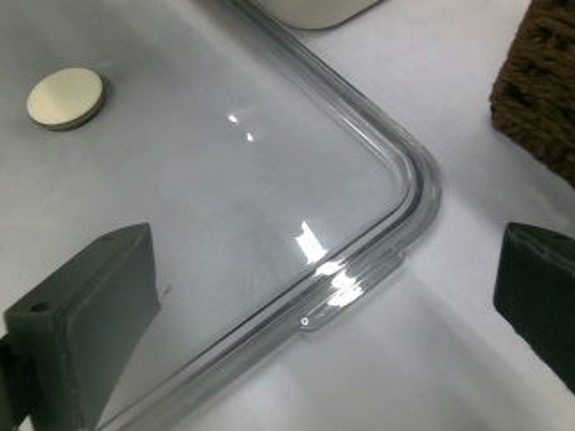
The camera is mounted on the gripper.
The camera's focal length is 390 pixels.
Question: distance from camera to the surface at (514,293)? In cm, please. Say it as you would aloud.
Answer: eight centimetres

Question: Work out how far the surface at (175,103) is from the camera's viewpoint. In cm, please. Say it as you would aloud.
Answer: eighteen centimetres

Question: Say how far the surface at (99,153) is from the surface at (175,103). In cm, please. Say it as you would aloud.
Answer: four centimetres

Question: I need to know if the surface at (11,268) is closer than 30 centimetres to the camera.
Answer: yes

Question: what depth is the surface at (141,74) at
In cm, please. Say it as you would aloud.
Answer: nineteen centimetres

